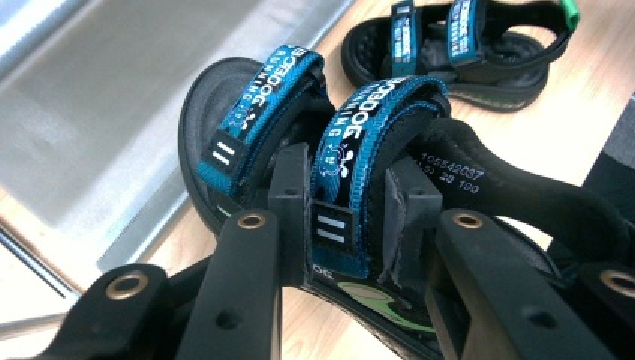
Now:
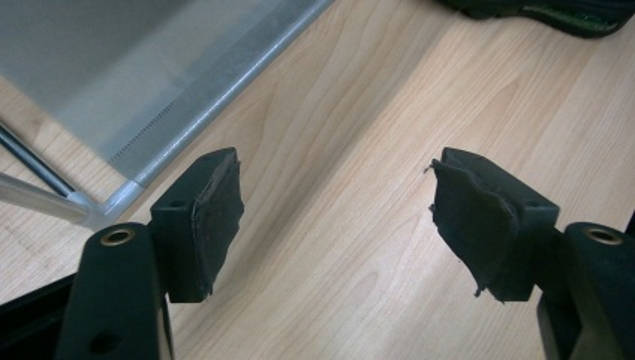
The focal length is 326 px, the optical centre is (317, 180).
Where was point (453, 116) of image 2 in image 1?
hidden
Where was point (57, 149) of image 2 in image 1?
[58, 255]
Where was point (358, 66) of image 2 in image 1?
hidden
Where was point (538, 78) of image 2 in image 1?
hidden
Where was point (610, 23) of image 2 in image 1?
[517, 102]
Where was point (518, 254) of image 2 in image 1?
on the gripper
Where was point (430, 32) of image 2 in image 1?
hidden
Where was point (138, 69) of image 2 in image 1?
[113, 183]
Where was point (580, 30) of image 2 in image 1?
[493, 108]
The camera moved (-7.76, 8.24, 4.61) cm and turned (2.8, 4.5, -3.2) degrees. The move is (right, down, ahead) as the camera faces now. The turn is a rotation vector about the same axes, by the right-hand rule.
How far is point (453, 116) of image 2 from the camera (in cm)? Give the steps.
Match in image 1: hidden, so can't triangulate
Estimated depth ≈ 24.3 cm
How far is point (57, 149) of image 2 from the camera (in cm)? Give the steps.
Match in image 1: (58, 255)
Lens distortion: small
Without the rotation = (58, 255) rotated by (-2.8, -4.5, 3.2) degrees = (5, 261)
Shift in y = 261 − 149 = 112 px
Pixels from centre = 261 − 180 = 81 px
Depth = (focal length × move down − pixels from centre × move ahead) / shift = (326 × 8.24 − 81 × 4.61) / 112 = (2686.24 − 373.41) / 112 = 2312.83 / 112 = 20.7 cm
